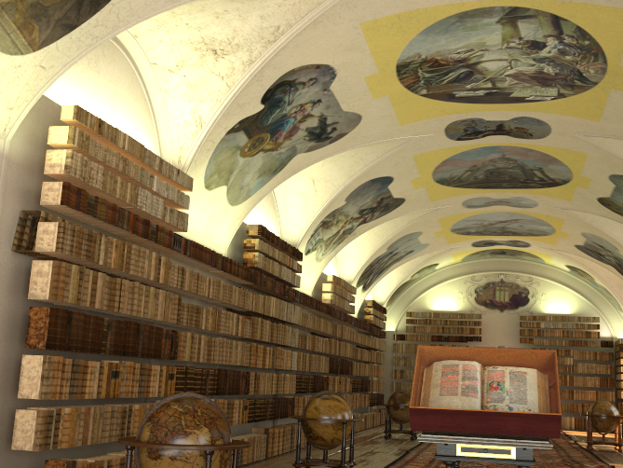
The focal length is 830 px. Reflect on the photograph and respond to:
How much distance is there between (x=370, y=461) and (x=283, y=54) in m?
8.92

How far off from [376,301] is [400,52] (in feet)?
76.4

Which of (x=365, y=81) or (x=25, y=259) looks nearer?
(x=25, y=259)

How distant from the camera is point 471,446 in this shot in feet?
23.3

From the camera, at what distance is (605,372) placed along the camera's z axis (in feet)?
115

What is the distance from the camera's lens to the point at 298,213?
2138cm

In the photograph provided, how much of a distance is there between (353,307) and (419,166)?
827 centimetres

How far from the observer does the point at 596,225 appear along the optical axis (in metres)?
26.2

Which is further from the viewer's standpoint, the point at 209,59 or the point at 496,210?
the point at 496,210

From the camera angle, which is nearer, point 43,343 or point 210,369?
point 43,343

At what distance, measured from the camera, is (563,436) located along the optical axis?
1125 inches

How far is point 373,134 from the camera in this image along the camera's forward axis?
18.2 metres

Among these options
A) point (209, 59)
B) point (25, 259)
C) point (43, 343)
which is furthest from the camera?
point (209, 59)

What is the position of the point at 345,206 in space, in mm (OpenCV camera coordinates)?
(932, -744, 22249)

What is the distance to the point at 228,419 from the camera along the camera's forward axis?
51.7ft

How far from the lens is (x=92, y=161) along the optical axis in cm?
1056

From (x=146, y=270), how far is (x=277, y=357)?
753 centimetres

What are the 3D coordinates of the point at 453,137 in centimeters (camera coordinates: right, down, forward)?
(340, -230, 1956)

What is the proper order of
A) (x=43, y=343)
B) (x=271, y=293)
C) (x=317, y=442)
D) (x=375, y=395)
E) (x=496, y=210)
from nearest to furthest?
(x=43, y=343) → (x=317, y=442) → (x=271, y=293) → (x=496, y=210) → (x=375, y=395)

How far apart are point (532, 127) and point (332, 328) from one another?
950 centimetres

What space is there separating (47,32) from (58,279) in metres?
2.85

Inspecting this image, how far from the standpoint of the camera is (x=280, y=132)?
51.9ft

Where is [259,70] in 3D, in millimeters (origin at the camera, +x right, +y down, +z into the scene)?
(-838, -2630, 13246)
